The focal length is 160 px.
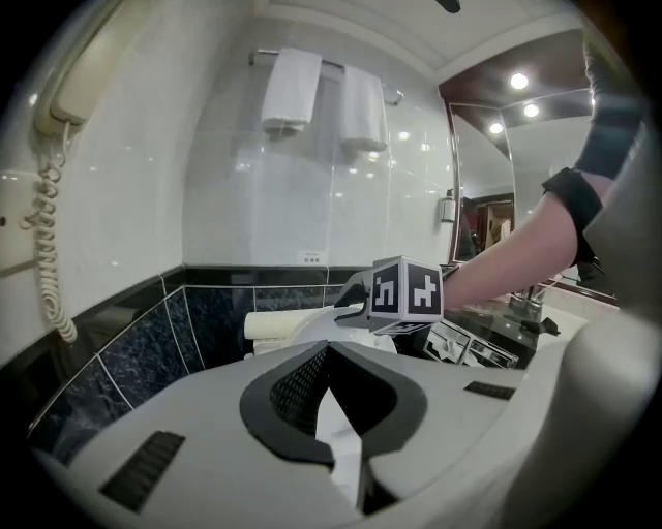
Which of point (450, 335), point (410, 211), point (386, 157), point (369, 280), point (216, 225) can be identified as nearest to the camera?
point (369, 280)

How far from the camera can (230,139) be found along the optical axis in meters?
0.34

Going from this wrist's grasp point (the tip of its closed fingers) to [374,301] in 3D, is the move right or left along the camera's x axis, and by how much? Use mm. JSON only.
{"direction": "right", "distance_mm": 46}

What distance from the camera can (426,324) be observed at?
0.16m

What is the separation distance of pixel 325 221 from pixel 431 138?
73.0cm

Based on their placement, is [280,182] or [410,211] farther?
[410,211]

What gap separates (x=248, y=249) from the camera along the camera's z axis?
1.412 ft

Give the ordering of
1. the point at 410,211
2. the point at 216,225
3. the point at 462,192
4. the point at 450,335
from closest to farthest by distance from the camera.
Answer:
the point at 216,225, the point at 450,335, the point at 410,211, the point at 462,192

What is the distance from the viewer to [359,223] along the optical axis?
20.95 inches

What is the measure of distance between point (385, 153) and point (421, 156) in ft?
0.73

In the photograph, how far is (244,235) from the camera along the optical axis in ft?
1.37

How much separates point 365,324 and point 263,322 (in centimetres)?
31.3

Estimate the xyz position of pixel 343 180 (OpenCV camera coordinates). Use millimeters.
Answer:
(47, -275, 482)

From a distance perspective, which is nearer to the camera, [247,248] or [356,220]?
[247,248]

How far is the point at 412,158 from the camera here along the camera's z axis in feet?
1.83

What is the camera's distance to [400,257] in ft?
0.50

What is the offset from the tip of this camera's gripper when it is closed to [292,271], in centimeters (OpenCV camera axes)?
(-12.7, -2.7, 37.6)

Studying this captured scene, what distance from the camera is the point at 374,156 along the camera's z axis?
19.76 inches

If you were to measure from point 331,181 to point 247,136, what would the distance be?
0.970 feet

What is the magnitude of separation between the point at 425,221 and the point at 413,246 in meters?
0.14

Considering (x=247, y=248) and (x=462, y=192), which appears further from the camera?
(x=462, y=192)

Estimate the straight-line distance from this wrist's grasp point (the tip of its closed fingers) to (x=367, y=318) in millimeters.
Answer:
134

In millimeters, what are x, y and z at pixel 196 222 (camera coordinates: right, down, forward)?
(-386, -117, 363)

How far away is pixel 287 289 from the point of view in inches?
19.37

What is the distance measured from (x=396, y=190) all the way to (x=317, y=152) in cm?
33.5

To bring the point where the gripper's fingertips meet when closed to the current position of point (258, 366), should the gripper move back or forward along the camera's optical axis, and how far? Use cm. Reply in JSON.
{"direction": "back", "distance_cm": 4.1}

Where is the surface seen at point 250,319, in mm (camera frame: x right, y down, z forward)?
(-225, 162, 404)
